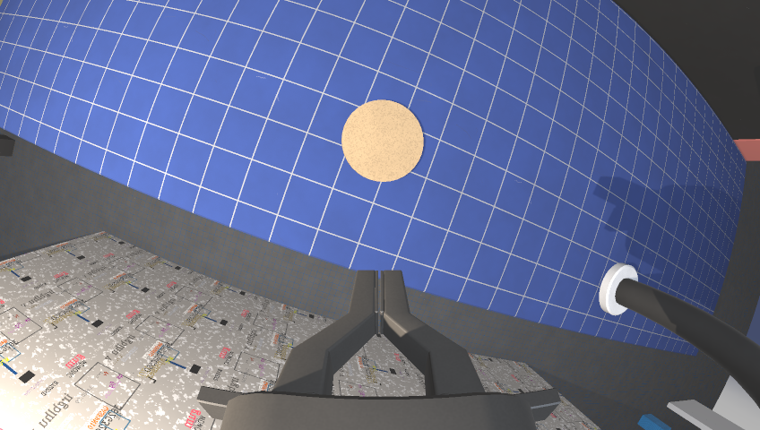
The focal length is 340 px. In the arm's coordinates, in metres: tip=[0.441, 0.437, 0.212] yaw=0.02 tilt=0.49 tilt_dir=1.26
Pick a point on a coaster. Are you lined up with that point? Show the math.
Coaster: at (382, 141)
Spot straight below the gripper: (342, 216)
Error right in the picture ≈ 0.047 m
Error up in the picture ≈ 0.086 m
Picture right, in the arm's axes = (cos(yaw), sin(yaw)) = (cos(0.02), sin(0.02)) = (1.000, 0.020)
Picture up, in the arm's axes = (-sin(yaw), cos(yaw)) = (-0.020, 1.000)
Move = error right × picture right + error up × picture up = 0.047 × (1.000, 0.020) + 0.086 × (-0.020, 1.000) = (0.045, 0.087) m
New position = tip + move = (0.441, 0.437) + (0.045, 0.087) = (0.486, 0.524) m
Length of the move = √(0.045² + 0.087²) = 0.098 m
Lined up (within 0.02 m)? 0.098 ≥ 0.02, so no
